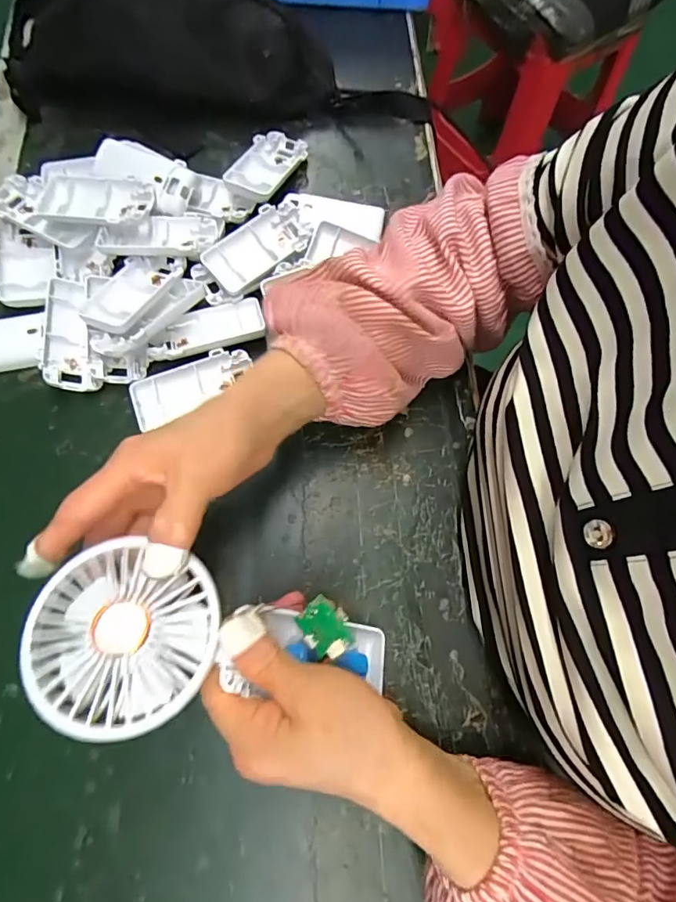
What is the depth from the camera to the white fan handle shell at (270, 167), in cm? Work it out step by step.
Edge pixels: (291, 139), (238, 196)
Real span across the view ≈ 7.2 cm
Apparent span = √((291 - 238)² + (196 - 139)²) = 78 px
Focal length ≈ 480 px
Depth = focal length · real span / apparent span = 480 · 7.2 / 78 = 44.3 cm
